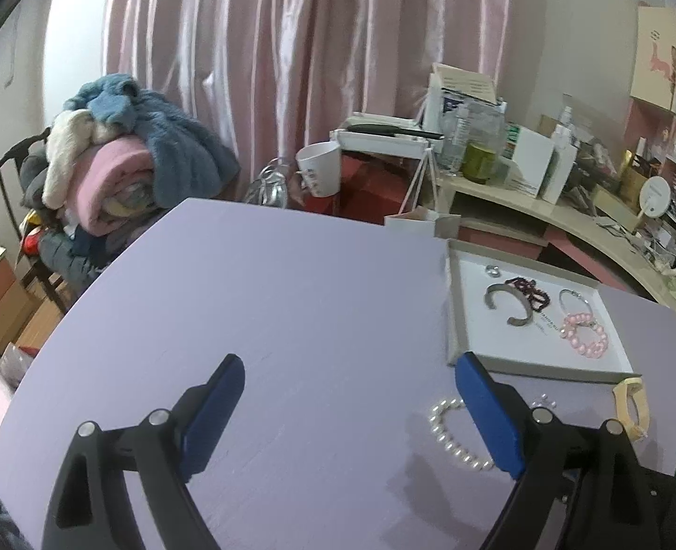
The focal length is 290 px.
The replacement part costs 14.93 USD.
Prompt: Could you tell me how far apart the spot at x=314, y=436 and the white cup located at x=320, y=170 really are in inches?
Response: Roughly 20.6 in.

Prompt: The white cup located at x=320, y=170: more than 11 in from the lens or not?
Response: Yes.

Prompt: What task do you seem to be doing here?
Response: Tidying jewellery into a tray

Prompt: Which one is deeper in the image, the spot at x=137, y=173 or the spot at x=333, y=506?
Response: The spot at x=137, y=173.

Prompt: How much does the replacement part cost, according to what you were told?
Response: 14.93 USD

Prompt: Find the depth of the tall white carton located at x=433, y=103. In inches, please.
Response: Roughly 27.1 in.

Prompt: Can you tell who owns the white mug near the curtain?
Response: No, I can't tell who owns it from a photo.

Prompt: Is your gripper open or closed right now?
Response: It's open

